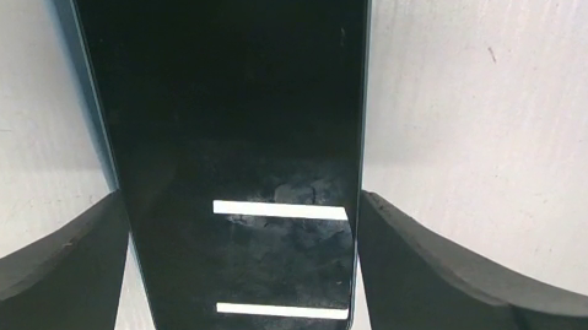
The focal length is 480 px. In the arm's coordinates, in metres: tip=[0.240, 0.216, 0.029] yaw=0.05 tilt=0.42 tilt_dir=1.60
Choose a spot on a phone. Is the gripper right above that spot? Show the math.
Phone: pixel (224, 20)
Spot straight below the gripper: (243, 202)
Error right in the image: about -0.004 m
Error up in the image: about 0.057 m
Image right, in the arm's axes = (cos(yaw), sin(yaw)) = (cos(0.05), sin(0.05)) = (0.999, 0.050)
Image up, in the arm's axes = (-sin(yaw), cos(yaw)) = (-0.050, 0.999)
Move = error right * image right + error up * image up = -0.004 * (0.999, 0.050) + 0.057 * (-0.050, 0.999) = (-0.007, 0.057) m
Target = tip + move = (0.240, 0.216) + (-0.007, 0.057) = (0.233, 0.273) m
Length of the move = sqrt((-0.007)^2 + 0.057^2) = 0.057 m
Lined up (within 0.02 m)? 0.057 >= 0.02, so no
